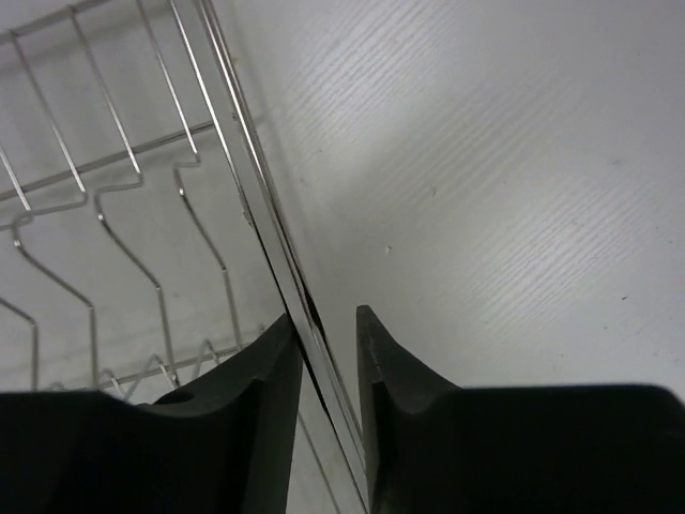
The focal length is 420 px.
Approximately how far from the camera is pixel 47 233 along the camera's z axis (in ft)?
0.763

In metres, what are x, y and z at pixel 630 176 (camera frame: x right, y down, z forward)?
(0.144, -0.042, 0.210)

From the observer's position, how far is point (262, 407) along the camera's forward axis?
83 mm

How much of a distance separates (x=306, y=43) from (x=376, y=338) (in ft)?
0.511

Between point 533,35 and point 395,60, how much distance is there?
0.065 m

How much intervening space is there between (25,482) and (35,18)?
251 mm

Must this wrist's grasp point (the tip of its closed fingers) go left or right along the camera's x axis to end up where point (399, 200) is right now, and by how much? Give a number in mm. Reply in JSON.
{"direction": "right", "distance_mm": 34}

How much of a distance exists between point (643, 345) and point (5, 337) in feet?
1.221

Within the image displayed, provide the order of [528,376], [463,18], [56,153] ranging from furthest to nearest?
[528,376]
[56,153]
[463,18]

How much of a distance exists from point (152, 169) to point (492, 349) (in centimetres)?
21.0

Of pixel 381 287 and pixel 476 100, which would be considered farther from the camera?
pixel 381 287

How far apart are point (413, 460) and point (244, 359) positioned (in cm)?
5.4

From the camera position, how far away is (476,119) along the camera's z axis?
0.206 meters

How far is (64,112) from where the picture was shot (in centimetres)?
21.4

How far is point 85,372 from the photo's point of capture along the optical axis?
25.6cm

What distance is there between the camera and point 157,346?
0.249 meters

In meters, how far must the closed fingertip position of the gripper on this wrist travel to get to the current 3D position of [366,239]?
0.084

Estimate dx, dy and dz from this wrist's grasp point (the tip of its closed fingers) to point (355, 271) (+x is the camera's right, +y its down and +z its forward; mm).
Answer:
(11, -13, 81)

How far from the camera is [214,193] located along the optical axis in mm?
222

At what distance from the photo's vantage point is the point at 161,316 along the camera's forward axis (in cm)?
24.4

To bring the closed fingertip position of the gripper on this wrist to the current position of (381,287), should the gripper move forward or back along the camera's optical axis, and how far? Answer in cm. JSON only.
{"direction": "forward", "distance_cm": 8.3}

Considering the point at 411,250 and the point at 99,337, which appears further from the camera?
the point at 99,337

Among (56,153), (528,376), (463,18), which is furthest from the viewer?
(528,376)

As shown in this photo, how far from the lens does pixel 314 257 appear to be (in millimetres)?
229

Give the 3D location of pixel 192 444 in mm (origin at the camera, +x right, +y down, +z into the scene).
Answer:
(-18, 21, 49)

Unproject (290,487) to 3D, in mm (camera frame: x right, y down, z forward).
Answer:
(-35, 147, 272)

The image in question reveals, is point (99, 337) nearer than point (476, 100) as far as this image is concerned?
No
